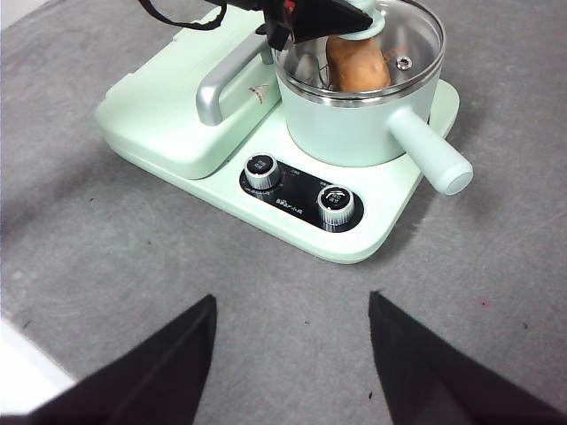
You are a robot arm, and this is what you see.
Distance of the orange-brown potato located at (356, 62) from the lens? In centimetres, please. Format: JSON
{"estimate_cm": 36.3}
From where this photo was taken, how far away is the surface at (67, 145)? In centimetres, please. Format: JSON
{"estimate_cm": 54.7}
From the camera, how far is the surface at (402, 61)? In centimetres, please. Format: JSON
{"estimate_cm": 38.3}
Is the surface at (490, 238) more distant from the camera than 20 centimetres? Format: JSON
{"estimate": true}
